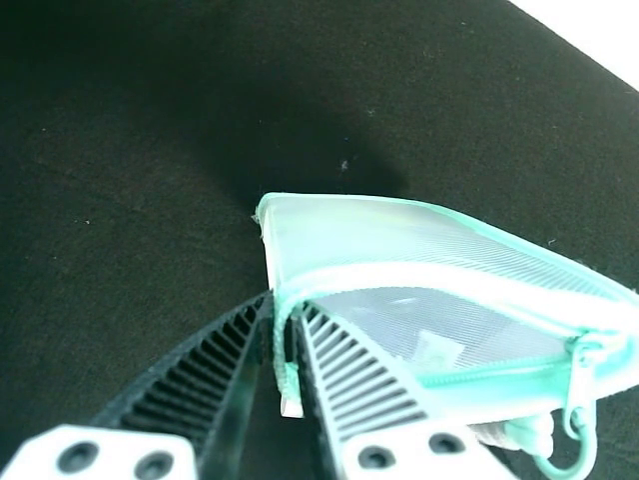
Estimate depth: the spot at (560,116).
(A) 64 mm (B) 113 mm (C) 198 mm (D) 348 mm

D

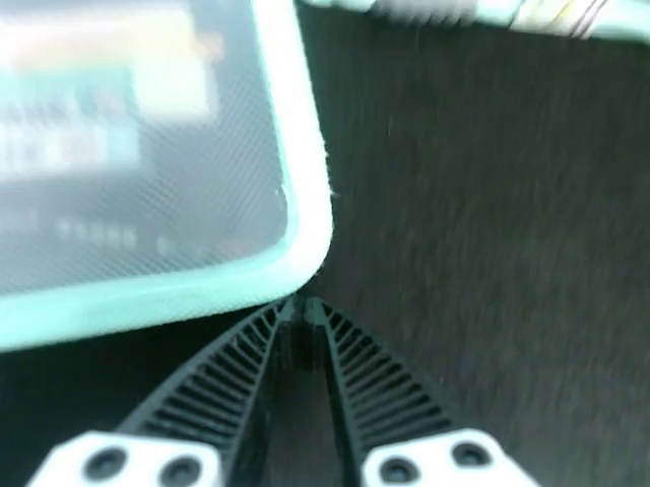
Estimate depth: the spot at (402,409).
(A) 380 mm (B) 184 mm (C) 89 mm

C

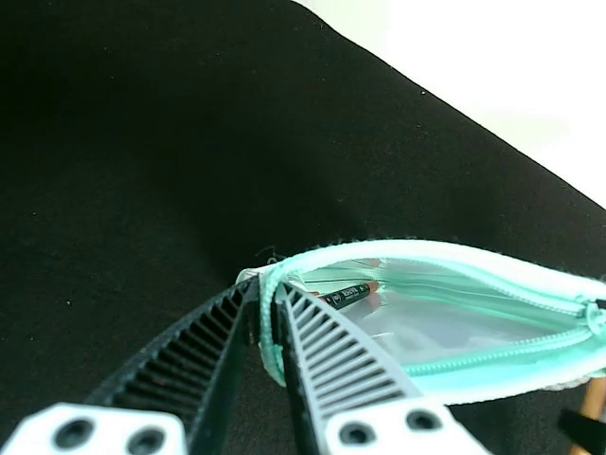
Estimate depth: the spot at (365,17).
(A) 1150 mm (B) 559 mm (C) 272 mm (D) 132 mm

C

